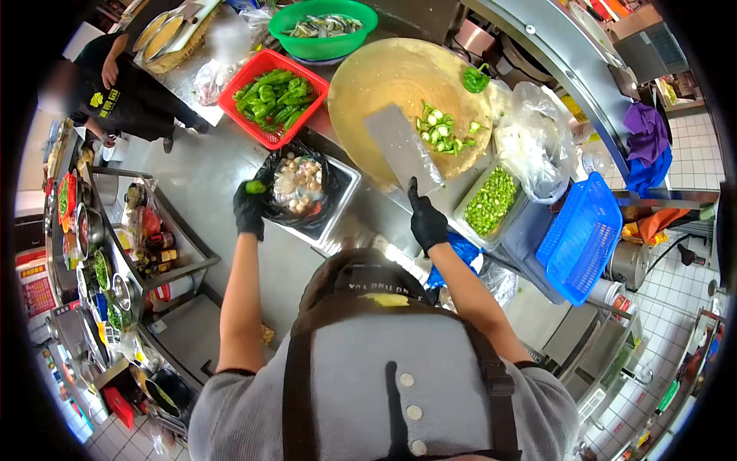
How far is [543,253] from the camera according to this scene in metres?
0.62

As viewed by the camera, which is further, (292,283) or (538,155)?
(292,283)

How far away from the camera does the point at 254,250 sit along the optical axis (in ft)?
1.36

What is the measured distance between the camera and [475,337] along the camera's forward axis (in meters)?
0.23

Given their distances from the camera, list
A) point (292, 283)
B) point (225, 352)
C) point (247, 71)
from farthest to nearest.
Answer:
point (292, 283) > point (247, 71) > point (225, 352)

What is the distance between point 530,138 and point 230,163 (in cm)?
168.7

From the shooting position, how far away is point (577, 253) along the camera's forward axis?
2.230 feet

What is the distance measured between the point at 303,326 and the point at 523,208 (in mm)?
691

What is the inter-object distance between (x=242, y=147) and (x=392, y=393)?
5.533 feet

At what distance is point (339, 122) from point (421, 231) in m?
0.33

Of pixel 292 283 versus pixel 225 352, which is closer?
pixel 225 352

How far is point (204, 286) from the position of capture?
1303mm

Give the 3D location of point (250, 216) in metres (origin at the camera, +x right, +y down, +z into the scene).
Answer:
(-0.248, -0.037, 0.422)

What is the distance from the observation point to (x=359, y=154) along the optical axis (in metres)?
0.56

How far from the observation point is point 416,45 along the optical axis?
513 millimetres

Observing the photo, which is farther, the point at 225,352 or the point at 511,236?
the point at 511,236

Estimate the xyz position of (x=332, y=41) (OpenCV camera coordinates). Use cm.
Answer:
(-12.7, -58.2, 52.1)

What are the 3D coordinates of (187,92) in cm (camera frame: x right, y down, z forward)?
(-70.1, -53.5, 54.0)

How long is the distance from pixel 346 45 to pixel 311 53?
108 mm

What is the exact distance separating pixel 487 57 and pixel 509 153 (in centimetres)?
50.7

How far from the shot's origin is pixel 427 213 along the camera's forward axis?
492 mm

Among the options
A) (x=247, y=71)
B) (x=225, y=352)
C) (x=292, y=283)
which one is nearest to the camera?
(x=225, y=352)

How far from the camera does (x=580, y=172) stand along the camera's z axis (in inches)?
31.63
